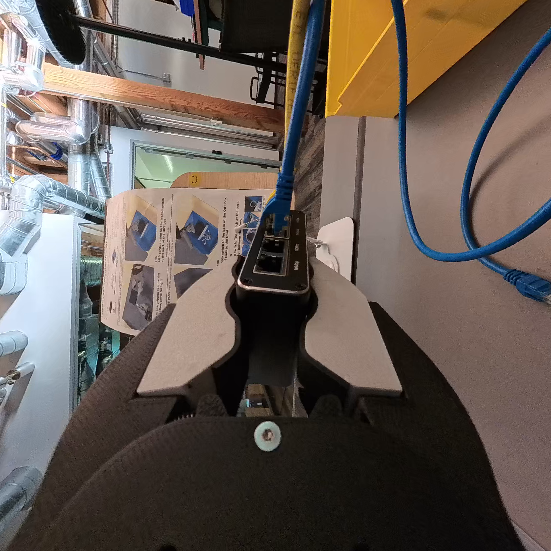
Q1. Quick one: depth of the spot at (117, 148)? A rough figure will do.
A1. Roughly 352 centimetres.

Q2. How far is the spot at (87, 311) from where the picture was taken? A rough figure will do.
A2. Close to 311 centimetres.

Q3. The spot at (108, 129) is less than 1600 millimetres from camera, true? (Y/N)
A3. N

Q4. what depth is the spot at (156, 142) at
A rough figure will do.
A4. The camera is 365 centimetres from the spot at (156, 142).

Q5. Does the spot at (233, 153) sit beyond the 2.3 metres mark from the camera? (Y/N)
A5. Y

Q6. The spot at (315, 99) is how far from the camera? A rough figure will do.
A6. Looks like 232 centimetres.

